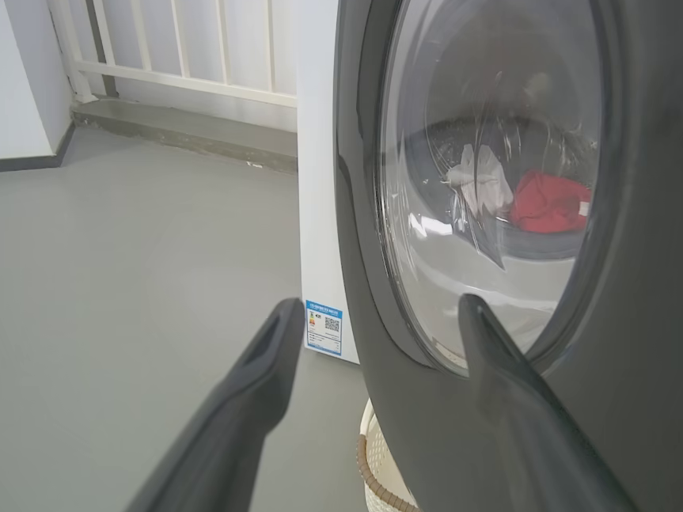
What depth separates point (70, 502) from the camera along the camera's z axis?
524mm

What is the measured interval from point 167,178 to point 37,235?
1.478 ft

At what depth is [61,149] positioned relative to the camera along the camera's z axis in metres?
1.588

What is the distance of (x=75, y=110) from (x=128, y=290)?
3.833 ft

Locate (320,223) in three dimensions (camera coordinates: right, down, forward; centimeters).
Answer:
(-2.9, -4.6, 57.4)

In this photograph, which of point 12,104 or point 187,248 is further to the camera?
point 12,104

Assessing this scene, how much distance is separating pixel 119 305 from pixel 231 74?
961 millimetres

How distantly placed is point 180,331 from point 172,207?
578 mm

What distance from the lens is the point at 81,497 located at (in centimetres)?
53.0

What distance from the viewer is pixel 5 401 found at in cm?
65.7

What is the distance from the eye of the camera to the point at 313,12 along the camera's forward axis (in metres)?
0.428

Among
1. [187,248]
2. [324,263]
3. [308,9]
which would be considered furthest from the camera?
[187,248]

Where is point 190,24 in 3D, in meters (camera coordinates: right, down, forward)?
(-0.511, -0.789, 1.388)

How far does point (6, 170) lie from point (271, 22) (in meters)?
1.056

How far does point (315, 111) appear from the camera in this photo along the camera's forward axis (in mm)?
485

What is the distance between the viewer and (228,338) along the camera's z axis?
2.579 ft

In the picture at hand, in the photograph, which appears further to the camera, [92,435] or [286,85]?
[286,85]

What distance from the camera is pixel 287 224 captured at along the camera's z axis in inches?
46.32

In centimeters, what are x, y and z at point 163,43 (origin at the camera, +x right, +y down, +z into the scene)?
(-62.9, -75.9, 146.0)

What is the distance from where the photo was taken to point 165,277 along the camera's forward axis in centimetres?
94.7

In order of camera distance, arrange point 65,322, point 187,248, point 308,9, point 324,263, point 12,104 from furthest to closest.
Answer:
point 12,104
point 187,248
point 65,322
point 324,263
point 308,9

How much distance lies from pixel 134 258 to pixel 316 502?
29.51 inches

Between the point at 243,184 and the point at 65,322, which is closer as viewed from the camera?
the point at 65,322
